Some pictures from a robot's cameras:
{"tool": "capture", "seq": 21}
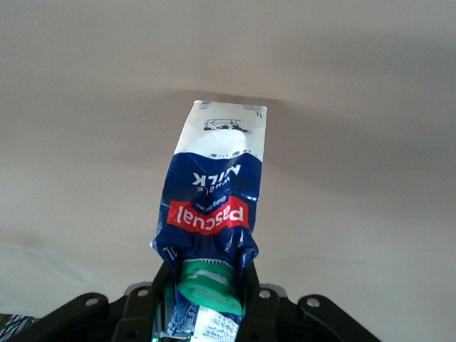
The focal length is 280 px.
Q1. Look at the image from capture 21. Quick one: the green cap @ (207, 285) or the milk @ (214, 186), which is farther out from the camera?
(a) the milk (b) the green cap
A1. (a)

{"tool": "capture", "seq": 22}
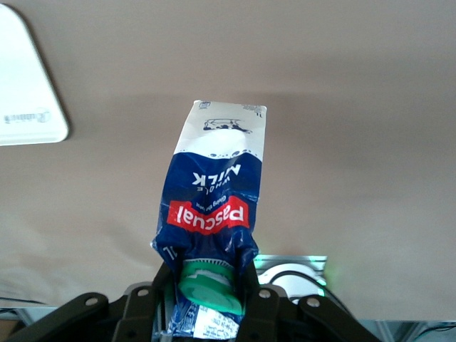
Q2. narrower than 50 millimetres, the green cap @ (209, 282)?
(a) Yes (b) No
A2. (a)

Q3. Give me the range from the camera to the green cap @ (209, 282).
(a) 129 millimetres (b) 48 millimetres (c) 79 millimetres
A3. (a)

